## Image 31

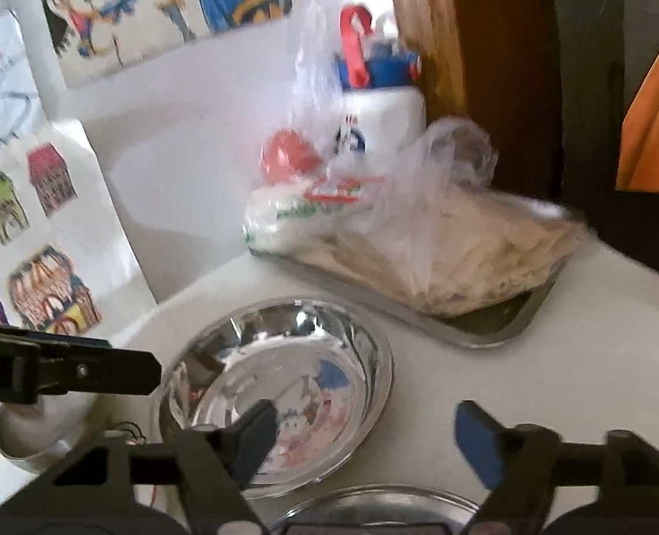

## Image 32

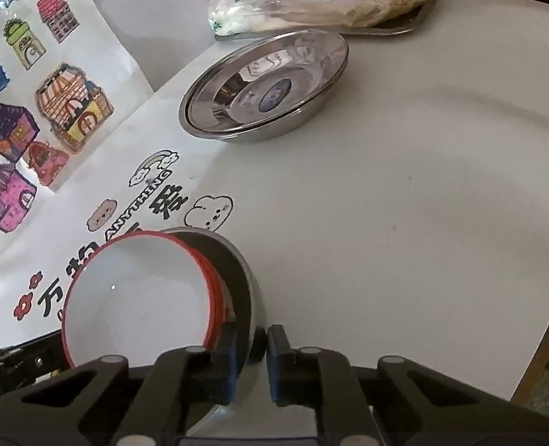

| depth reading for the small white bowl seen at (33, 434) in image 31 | 9.8in |
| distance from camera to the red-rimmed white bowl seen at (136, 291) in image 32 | 6.7in |
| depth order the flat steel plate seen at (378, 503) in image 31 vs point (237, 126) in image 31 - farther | point (237, 126) in image 31 |
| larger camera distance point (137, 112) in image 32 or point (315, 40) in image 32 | point (137, 112) in image 32 |
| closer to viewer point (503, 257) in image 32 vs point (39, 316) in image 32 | point (503, 257) in image 32 |
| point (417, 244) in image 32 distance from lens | 8.0in |
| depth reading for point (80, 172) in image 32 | 16.8in |
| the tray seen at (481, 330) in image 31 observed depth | 11.0in |
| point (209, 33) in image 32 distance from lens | 19.9in |
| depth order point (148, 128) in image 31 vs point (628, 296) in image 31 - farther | point (148, 128) in image 31 |
